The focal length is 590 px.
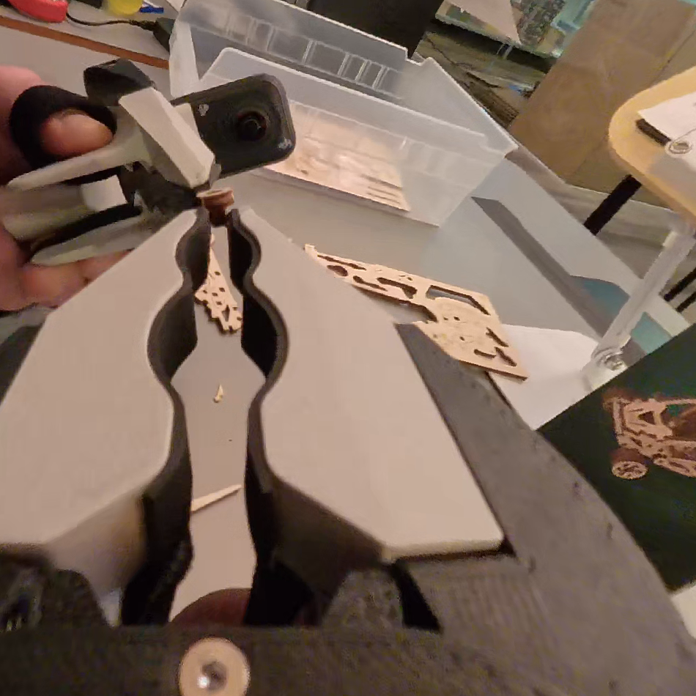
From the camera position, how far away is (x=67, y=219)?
20.9 centimetres

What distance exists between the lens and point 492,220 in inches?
27.24

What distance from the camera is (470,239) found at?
623 mm

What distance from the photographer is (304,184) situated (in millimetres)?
537

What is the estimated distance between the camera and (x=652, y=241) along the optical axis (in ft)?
11.238

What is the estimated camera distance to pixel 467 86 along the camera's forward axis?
396.5cm

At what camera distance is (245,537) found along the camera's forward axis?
0.890ft

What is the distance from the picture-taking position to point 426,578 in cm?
6.8

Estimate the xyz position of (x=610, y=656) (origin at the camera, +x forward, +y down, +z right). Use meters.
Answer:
(0.065, 0.028, 0.022)

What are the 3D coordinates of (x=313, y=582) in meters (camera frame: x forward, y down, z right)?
(0.079, 0.028, -0.006)

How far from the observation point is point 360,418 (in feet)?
0.271

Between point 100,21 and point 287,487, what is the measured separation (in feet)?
2.255

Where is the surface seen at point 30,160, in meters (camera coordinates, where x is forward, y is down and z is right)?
(0.190, -0.069, -0.117)
